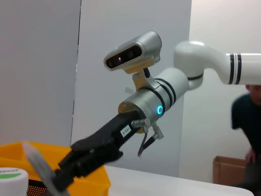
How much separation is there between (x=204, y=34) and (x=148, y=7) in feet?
5.55

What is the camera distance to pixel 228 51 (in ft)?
7.89

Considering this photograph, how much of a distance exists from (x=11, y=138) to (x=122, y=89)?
0.42m

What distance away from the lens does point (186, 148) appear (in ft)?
8.59

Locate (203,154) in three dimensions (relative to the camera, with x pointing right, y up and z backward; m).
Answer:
(0.782, -0.573, -2.594)

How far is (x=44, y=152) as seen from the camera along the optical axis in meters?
0.53

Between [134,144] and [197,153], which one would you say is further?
[197,153]

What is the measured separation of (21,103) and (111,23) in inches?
17.65

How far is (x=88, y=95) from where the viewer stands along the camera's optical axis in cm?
92.0

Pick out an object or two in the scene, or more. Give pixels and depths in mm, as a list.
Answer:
- trash can [12, 153]: 521 mm

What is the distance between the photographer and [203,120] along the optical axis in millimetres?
2588

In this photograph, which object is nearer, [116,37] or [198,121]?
[116,37]

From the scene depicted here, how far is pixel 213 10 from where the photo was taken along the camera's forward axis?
2.41 metres

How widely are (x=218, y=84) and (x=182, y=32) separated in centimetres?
181.1

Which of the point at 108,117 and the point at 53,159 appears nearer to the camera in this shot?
the point at 53,159

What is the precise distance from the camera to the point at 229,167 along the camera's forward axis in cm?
237.5

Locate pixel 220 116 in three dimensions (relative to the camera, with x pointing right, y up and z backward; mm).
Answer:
(955, -177, -2570)

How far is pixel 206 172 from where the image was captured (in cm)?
258.0
